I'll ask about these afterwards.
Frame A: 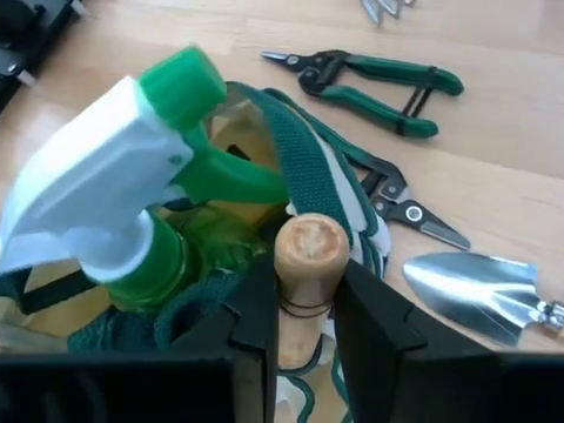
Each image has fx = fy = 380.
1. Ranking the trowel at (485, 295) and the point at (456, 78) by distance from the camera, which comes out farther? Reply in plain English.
That would be the point at (456, 78).
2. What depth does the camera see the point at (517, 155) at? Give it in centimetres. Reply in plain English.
It's roughly 24.7 cm from the lens.
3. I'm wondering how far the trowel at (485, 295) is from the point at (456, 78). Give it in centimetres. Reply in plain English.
It's about 14.6 cm.
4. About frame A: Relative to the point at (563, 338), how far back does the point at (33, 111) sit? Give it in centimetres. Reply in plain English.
19.6 cm more distance.
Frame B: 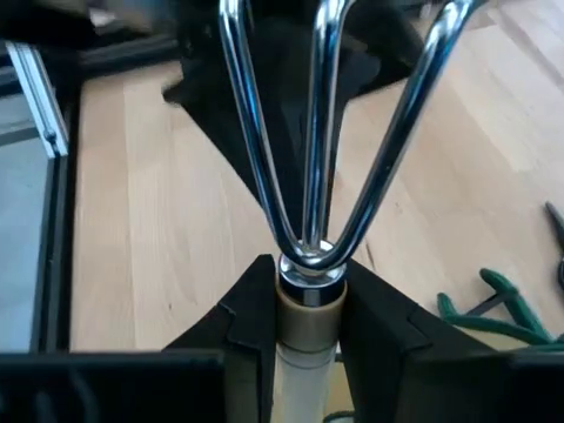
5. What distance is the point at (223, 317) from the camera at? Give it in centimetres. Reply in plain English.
6.9 cm or so.
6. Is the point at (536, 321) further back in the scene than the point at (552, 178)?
no
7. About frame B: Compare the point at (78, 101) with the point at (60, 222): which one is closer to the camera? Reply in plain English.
The point at (60, 222).
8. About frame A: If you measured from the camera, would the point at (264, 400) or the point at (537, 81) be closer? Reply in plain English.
That's the point at (264, 400).
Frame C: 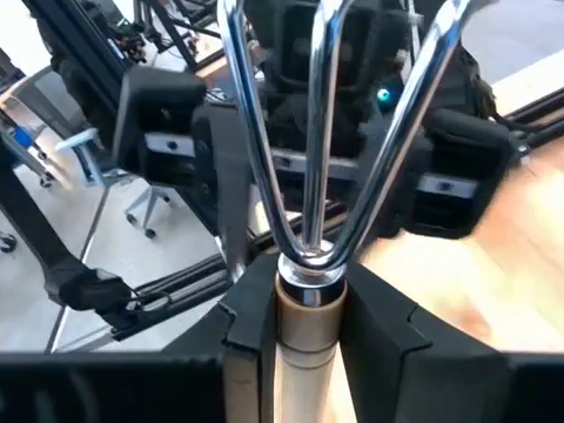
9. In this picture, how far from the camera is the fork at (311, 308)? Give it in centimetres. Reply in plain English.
About 8.7 cm from the camera.
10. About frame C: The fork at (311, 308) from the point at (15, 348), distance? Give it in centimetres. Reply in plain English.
Roughly 288.4 cm.
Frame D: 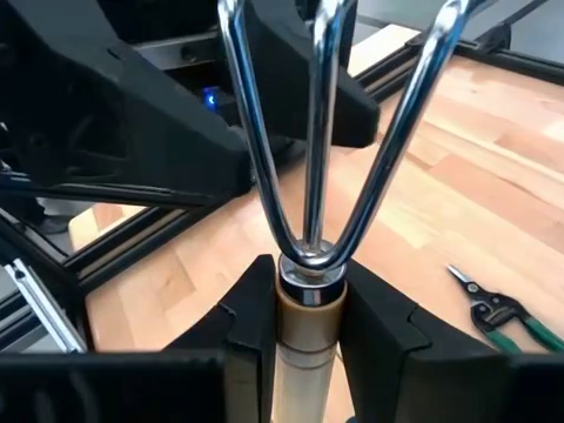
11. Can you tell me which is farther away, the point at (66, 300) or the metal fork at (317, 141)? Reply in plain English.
That would be the point at (66, 300).
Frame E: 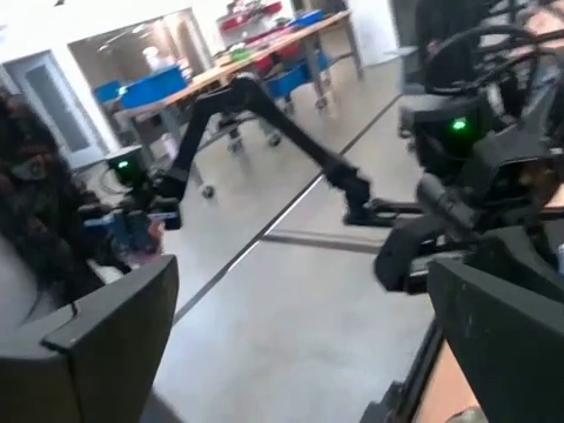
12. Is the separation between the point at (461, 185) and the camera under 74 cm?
yes
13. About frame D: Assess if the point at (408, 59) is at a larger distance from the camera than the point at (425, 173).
yes
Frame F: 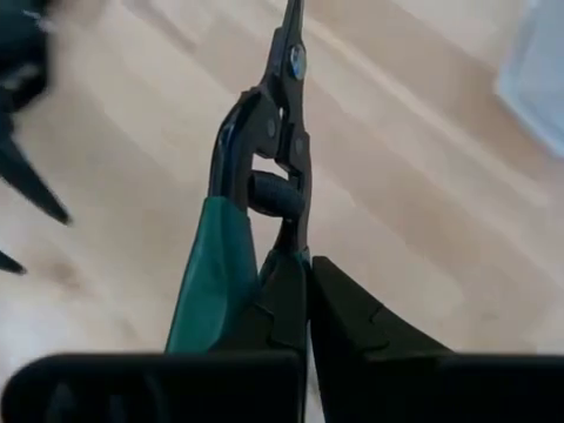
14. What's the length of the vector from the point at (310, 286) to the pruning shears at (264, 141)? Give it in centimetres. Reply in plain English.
Somewhere around 3.9 cm.
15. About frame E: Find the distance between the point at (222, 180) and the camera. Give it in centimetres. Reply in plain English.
It's 394.9 cm away.
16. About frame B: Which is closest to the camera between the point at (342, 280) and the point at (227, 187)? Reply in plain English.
The closer one is the point at (342, 280).
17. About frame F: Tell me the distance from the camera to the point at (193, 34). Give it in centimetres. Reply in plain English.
It's roughly 35.3 cm from the lens.
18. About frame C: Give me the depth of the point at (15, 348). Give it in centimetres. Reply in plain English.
The depth is 230.1 cm.
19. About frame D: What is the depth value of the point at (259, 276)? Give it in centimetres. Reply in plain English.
The camera is 8.9 cm from the point at (259, 276).
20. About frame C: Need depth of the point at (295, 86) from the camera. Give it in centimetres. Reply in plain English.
It's about 19.3 cm away.
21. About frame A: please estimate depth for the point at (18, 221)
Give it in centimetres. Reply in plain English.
About 10.6 cm.
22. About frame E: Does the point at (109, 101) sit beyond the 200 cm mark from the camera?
yes
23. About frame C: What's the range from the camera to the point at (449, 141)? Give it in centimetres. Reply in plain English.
17.7 cm or so.
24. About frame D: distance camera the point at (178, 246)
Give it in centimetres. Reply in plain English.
It's roughly 54.4 cm from the lens.
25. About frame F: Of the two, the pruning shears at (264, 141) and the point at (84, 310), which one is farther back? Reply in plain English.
The point at (84, 310), by depth.
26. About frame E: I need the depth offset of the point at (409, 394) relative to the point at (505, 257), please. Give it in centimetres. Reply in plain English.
About 19.3 cm further away.
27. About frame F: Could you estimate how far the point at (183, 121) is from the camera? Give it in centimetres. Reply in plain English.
Close to 35.5 cm.
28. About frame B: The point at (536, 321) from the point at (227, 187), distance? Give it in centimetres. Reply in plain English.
Roughly 24.9 cm.
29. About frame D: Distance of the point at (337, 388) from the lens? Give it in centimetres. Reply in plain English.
It's about 36.1 cm away.
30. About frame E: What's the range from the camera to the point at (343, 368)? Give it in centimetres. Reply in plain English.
It's about 154.7 cm away.
